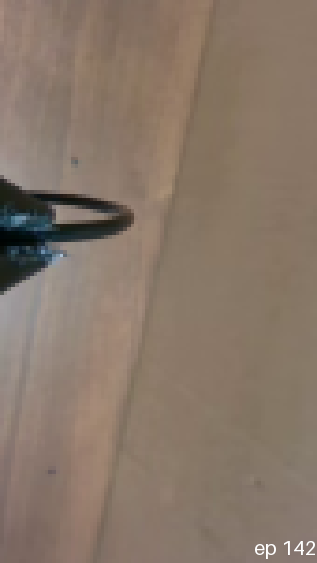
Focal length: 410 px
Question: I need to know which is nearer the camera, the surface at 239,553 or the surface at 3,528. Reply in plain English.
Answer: In this photo, of the surface at 239,553 and the surface at 3,528, the one closer to the camera is the surface at 239,553.

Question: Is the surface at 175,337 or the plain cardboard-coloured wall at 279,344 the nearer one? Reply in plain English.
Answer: Between the surface at 175,337 and the plain cardboard-coloured wall at 279,344, the lens is nearest to the plain cardboard-coloured wall at 279,344.

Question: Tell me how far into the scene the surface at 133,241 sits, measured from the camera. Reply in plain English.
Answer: The scene depth at the surface at 133,241 is 54.9cm.

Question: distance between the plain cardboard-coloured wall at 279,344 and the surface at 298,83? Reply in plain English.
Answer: The estimated distance from the surface at 298,83 to the plain cardboard-coloured wall at 279,344 is 28.5cm.

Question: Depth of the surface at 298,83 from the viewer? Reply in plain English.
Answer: Seen from the camera, the surface at 298,83 lies at a depth of 42.5cm.

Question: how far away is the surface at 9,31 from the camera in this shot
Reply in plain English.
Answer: The depth of the surface at 9,31 is 38.3cm.

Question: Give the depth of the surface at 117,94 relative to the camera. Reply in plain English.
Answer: The surface at 117,94 appears at a camera distance of 47.1cm.

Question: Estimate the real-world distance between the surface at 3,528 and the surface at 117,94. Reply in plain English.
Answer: The straight-line distance between the surface at 3,528 and the surface at 117,94 is 55.5cm.

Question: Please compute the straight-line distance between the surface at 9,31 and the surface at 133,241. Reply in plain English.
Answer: The vector from the surface at 9,31 to the surface at 133,241 has a length of 27.5cm.

